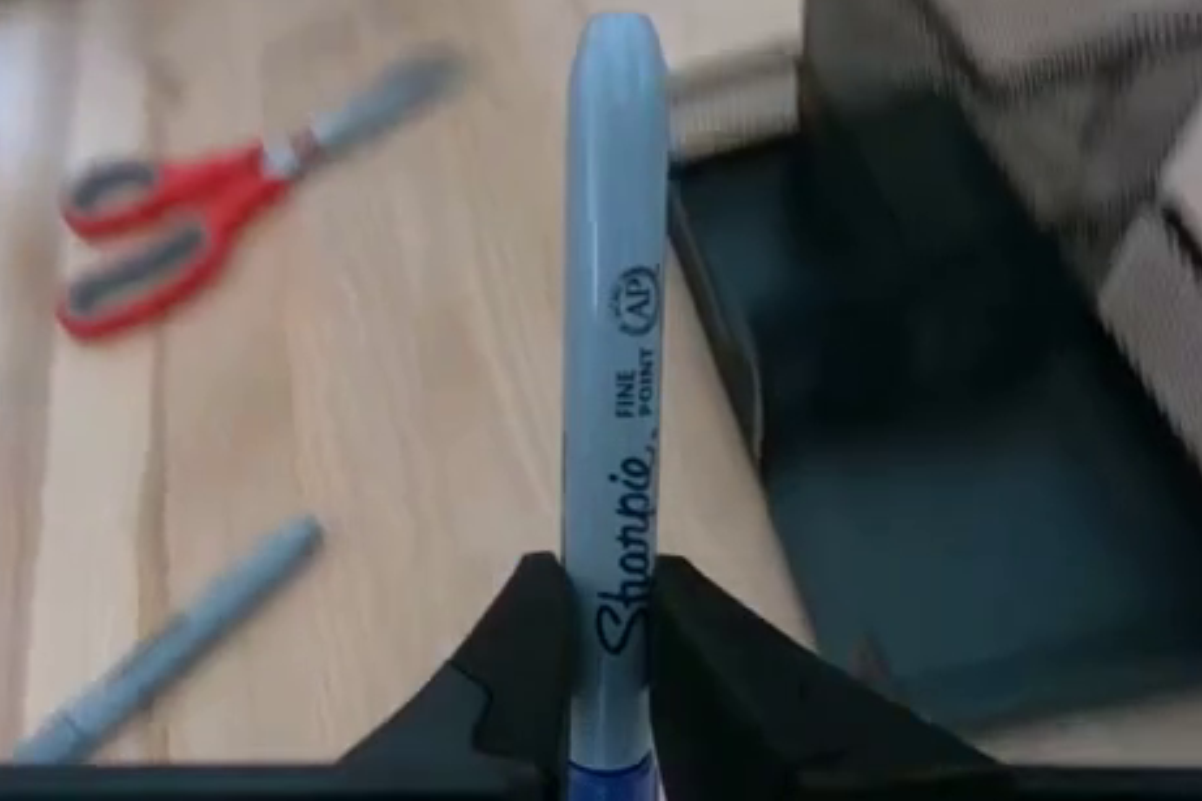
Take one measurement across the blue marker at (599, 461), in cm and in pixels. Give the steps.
True size ≈ 1.1 cm
Opposite edges: (564, 461), (658, 462)
Apparent size = sqrt((658 - 564)^2 + (462 - 461)^2) = 94 px
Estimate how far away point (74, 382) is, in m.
0.310
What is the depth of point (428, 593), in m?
0.242
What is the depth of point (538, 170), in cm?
31.1
